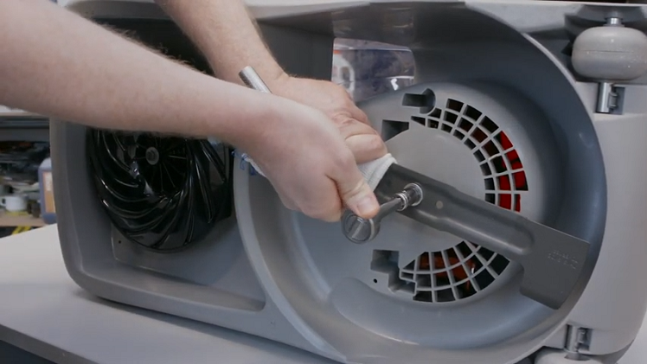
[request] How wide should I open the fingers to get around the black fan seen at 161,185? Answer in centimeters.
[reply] 18
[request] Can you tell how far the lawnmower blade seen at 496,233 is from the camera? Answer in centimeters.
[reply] 79
